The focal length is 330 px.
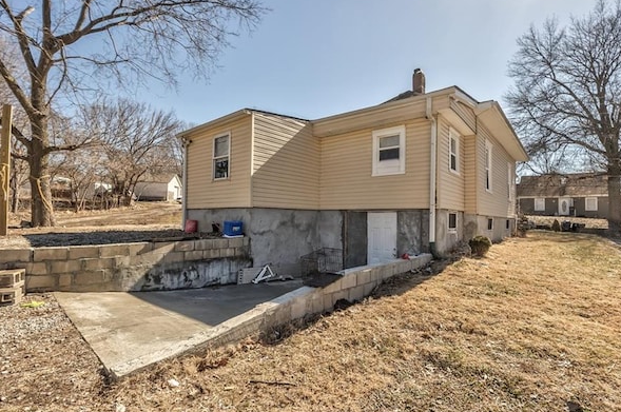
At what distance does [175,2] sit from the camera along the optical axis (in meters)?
9.95

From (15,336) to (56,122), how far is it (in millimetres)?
12876

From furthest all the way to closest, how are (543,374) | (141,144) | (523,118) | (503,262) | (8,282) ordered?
(141,144) → (523,118) → (503,262) → (8,282) → (543,374)

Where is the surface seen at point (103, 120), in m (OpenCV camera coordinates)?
(-13.75, -5.70, 22.66)

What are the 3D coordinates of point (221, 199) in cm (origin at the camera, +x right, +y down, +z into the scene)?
(-256, -19, 974)

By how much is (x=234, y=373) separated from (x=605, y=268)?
979cm

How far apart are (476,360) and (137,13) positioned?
1195 centimetres

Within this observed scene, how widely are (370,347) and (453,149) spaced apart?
7.38 meters

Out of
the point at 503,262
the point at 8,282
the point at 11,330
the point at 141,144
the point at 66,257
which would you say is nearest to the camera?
the point at 11,330

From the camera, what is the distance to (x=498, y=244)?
38.8 feet

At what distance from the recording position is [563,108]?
68.9 ft

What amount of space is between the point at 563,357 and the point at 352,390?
2.29m

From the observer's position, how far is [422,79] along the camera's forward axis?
1065cm

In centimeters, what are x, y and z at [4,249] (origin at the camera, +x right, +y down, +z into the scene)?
(-481, 68, 539)

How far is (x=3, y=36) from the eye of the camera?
8.27m

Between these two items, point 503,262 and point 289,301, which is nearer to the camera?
point 289,301

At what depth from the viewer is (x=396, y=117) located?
8589 mm

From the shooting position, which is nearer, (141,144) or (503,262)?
(503,262)

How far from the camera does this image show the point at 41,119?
34.6 ft

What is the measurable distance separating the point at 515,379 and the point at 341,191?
745 cm

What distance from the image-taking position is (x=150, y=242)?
23.6 feet

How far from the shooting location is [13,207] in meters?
21.6

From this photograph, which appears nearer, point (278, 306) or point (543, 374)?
point (543, 374)
